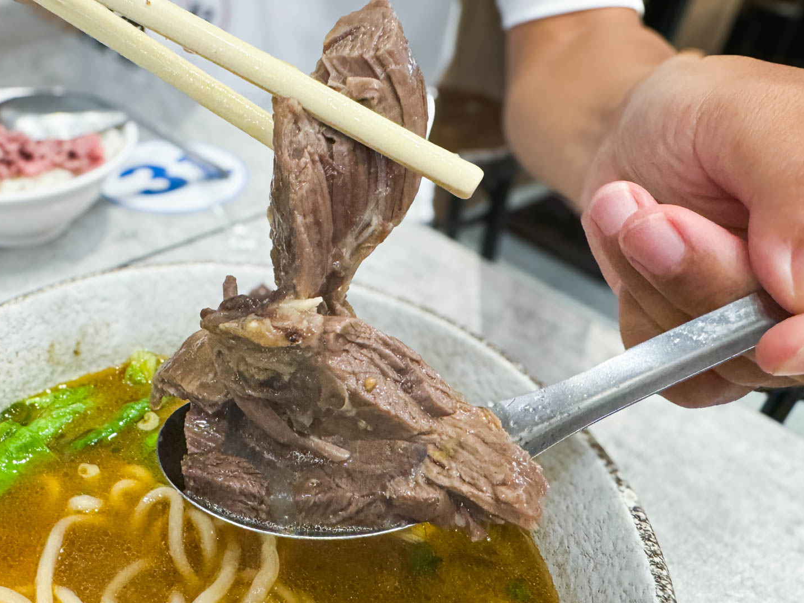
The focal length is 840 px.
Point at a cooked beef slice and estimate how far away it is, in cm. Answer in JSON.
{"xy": [352, 420], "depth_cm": 19.3}
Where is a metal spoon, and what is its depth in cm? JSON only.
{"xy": [555, 401], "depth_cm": 19.7}
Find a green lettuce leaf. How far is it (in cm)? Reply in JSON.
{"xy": [3, 456], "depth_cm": 22.6}
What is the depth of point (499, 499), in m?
0.192
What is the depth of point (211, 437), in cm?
20.7
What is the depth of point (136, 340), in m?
0.260
